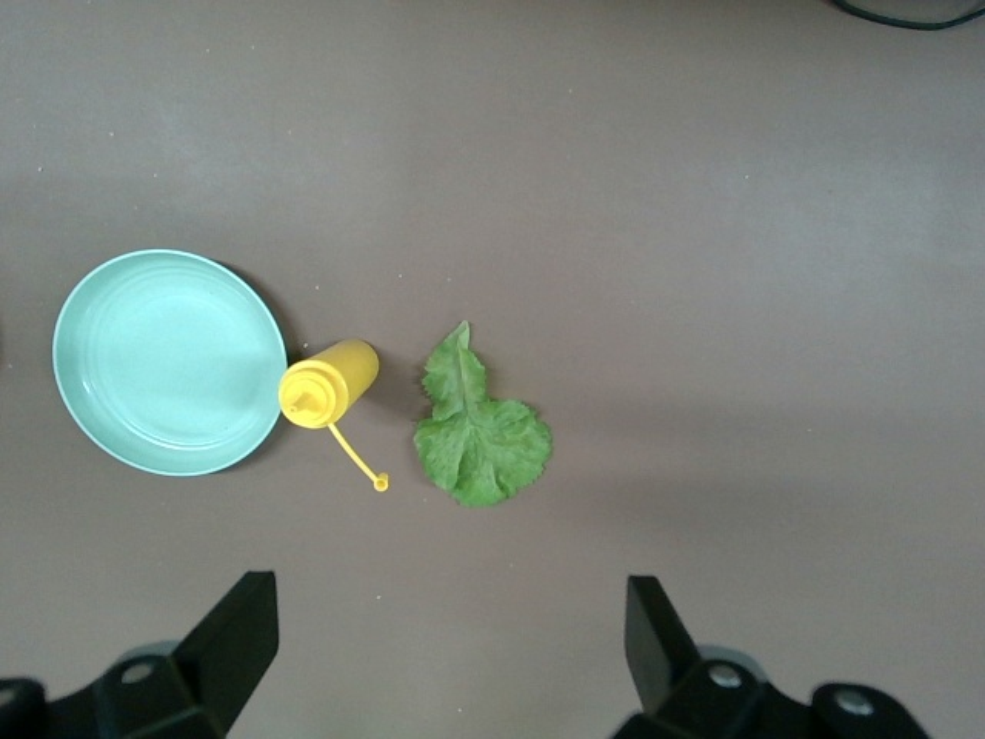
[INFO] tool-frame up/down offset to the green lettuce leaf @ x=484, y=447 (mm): down 53
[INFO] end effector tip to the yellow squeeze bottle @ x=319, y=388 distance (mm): 254
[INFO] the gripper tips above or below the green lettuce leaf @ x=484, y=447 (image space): below
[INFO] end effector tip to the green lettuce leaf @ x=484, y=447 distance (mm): 383
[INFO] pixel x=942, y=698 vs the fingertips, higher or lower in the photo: lower
